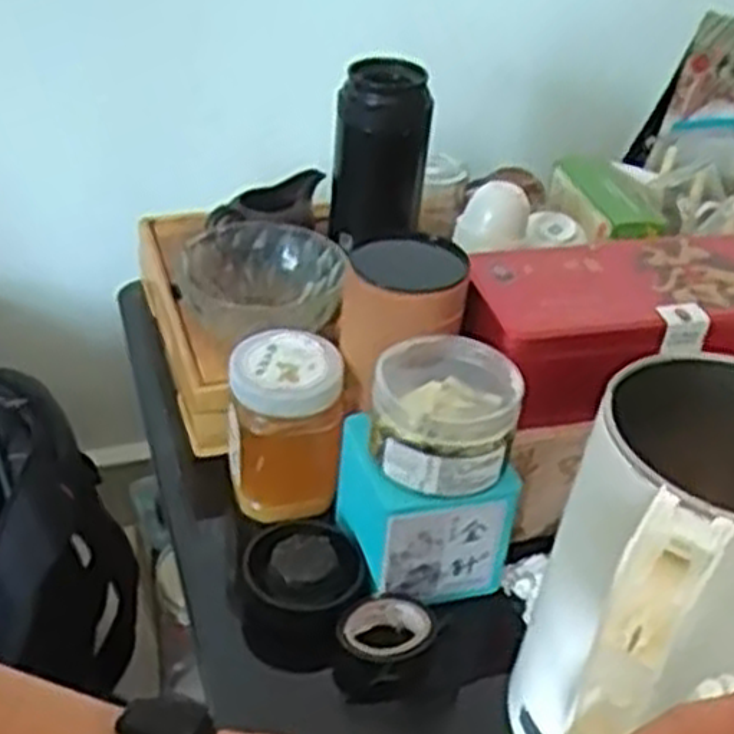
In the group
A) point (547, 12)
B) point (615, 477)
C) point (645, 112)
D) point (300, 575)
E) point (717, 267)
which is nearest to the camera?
point (615, 477)

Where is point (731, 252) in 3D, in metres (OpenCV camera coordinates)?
(0.235, -0.074, 0.681)

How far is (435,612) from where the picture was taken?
630mm

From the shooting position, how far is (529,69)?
1.13 meters

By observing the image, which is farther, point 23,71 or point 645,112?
point 645,112

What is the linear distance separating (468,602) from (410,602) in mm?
46

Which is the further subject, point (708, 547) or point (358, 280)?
point (358, 280)

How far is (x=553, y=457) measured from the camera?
0.65 m

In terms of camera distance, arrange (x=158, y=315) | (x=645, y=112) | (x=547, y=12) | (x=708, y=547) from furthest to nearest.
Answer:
(x=645, y=112) > (x=547, y=12) > (x=158, y=315) > (x=708, y=547)

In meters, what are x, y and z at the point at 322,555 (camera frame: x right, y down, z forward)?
(-0.026, 0.109, 0.615)

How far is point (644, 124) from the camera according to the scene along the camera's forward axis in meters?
1.20

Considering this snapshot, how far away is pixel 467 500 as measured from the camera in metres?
0.59

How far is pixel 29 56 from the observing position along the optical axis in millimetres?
819

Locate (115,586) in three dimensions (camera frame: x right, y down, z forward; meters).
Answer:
(-0.215, 0.188, 0.898)

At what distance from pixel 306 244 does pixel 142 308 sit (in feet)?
0.54

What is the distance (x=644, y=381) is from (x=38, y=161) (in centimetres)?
76.6

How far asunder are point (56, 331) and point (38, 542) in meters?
0.37

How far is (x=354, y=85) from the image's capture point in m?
0.74

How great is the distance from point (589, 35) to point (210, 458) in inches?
26.25

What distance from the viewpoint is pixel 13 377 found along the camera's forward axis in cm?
78.8

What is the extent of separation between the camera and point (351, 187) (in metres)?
0.80

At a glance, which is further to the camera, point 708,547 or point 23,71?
point 23,71

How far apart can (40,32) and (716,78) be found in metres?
0.72
